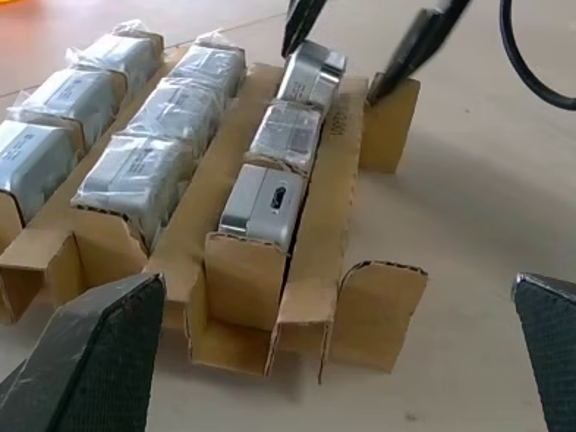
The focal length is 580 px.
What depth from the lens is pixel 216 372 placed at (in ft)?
0.59

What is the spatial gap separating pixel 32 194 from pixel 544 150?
0.894 ft

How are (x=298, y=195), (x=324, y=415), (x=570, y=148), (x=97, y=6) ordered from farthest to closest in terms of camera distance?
(x=97, y=6) > (x=570, y=148) > (x=298, y=195) > (x=324, y=415)

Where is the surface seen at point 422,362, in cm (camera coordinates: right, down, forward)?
(4.6, 5.1, 19.5)

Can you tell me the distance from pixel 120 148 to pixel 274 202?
2.31 inches

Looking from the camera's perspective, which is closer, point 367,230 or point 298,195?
point 298,195

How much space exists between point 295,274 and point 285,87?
0.357 ft

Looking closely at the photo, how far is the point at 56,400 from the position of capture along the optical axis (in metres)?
0.06

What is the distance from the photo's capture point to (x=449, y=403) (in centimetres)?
18.2

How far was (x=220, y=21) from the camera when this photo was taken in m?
0.44

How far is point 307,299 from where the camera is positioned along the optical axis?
6.86 inches

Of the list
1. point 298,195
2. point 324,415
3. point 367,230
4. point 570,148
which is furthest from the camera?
point 570,148

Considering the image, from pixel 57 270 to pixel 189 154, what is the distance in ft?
0.23

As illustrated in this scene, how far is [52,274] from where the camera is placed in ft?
0.58

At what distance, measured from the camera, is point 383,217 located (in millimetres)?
266

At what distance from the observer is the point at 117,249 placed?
0.19 metres

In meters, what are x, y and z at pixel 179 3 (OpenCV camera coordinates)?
(-0.085, -0.166, 0.460)

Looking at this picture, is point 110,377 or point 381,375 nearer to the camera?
point 110,377

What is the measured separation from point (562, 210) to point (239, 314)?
0.597 ft

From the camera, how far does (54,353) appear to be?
68mm

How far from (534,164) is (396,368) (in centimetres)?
18.0

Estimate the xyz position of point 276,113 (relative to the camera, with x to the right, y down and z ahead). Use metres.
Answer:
(-0.005, -0.043, 0.248)

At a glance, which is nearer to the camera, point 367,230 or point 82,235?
point 82,235
